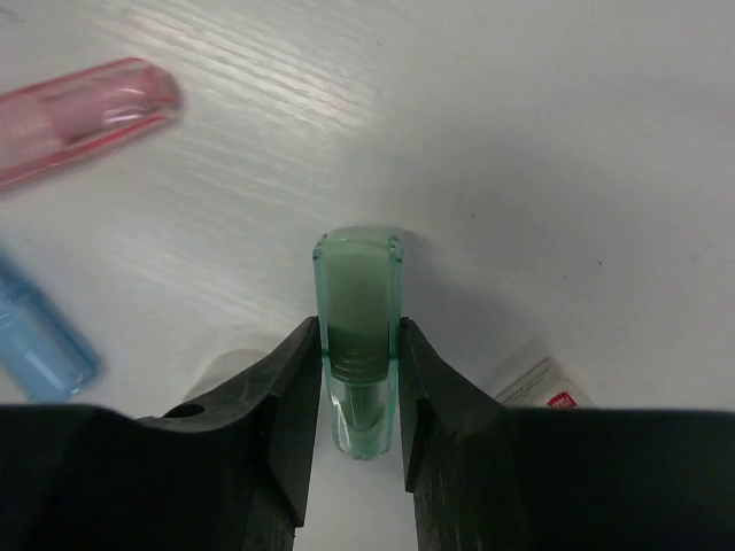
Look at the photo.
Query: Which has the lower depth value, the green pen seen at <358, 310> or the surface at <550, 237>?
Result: The green pen seen at <358, 310>.
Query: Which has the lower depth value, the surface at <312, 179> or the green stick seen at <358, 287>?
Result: The green stick seen at <358, 287>.
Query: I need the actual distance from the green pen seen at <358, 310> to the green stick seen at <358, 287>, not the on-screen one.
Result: 0.7cm.
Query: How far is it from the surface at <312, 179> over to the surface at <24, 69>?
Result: 10.2cm.
